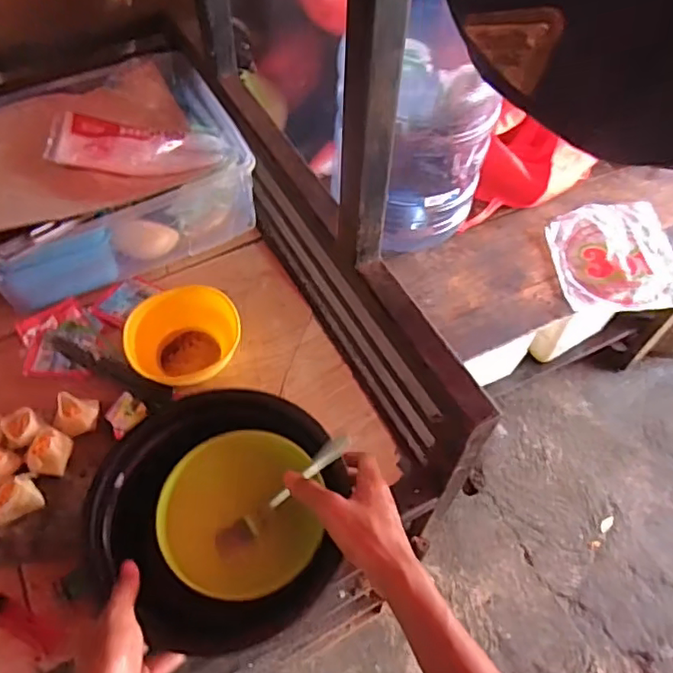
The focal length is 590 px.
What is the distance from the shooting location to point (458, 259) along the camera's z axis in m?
1.13

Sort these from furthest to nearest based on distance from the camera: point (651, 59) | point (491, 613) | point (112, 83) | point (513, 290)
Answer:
point (491, 613) > point (513, 290) > point (112, 83) > point (651, 59)

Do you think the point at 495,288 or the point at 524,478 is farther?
the point at 524,478

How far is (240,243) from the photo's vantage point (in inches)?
32.68

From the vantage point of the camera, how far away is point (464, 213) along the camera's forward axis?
1.12 metres

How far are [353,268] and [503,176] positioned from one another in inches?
28.40

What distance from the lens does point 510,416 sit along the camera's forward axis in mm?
1649

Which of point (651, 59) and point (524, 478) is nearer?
point (651, 59)

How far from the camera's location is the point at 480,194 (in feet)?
3.99

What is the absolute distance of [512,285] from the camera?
1093mm

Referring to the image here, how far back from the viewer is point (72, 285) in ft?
2.51

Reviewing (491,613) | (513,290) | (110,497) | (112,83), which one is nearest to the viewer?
(110,497)

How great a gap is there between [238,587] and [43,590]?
19.5 cm

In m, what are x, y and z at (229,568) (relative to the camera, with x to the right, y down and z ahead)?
(-0.098, 0.213, 0.541)

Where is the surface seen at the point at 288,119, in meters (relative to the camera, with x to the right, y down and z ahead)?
(-0.087, -0.389, 1.058)

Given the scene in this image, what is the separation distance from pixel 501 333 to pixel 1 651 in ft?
2.77

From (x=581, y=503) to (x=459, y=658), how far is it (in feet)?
4.29

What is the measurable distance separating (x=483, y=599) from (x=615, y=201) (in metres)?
0.94

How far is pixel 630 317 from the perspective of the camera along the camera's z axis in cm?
159.2

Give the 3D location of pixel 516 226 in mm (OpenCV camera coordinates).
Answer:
(357, -218, 1167)

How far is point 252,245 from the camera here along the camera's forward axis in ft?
2.71

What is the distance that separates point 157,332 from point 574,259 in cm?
80.2

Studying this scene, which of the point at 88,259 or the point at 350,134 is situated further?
the point at 88,259
